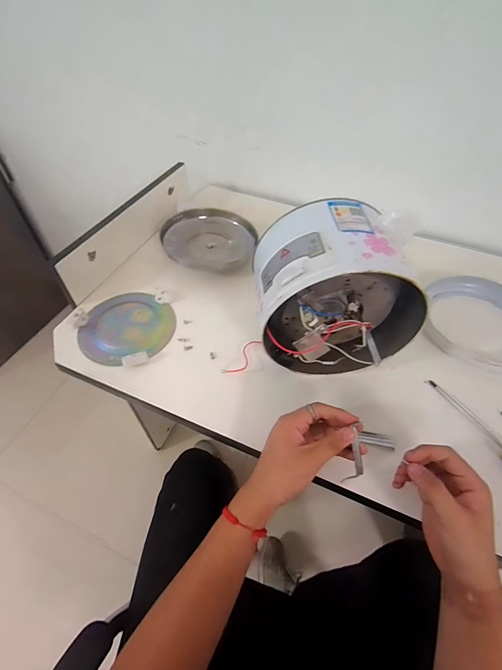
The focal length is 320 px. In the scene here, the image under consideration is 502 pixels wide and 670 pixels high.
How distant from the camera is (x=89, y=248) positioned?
0.56 meters

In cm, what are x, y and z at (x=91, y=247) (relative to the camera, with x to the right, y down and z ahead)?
(-27.8, -15.2, 56.2)

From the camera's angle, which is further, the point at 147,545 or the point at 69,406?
the point at 69,406

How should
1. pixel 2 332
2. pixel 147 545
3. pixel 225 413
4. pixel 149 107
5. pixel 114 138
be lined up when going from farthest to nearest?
pixel 2 332
pixel 114 138
pixel 149 107
pixel 147 545
pixel 225 413

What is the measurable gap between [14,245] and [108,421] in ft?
2.38

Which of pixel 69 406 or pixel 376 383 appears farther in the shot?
pixel 69 406

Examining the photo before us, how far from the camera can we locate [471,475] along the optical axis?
1.100 feet

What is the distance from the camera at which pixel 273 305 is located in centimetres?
37.5

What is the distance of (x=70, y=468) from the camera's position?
105.8cm

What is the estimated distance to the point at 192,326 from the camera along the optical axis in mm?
550

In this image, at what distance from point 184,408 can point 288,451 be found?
0.643ft

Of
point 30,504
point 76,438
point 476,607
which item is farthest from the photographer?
point 76,438

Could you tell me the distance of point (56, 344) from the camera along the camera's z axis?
1.710 ft

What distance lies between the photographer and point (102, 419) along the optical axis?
3.758 feet

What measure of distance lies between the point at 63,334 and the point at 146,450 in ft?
2.26

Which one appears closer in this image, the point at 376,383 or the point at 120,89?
the point at 376,383

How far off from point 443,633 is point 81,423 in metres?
1.14

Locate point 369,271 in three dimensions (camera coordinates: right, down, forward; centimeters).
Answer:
(12.4, -6.6, 33.8)

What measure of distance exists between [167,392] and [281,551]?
66.8 centimetres

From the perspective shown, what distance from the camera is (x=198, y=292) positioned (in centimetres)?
59.1

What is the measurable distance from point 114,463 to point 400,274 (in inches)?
42.09

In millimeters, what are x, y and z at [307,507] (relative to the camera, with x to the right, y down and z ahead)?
(178, 541, 1013)

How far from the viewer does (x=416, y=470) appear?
34.5 cm
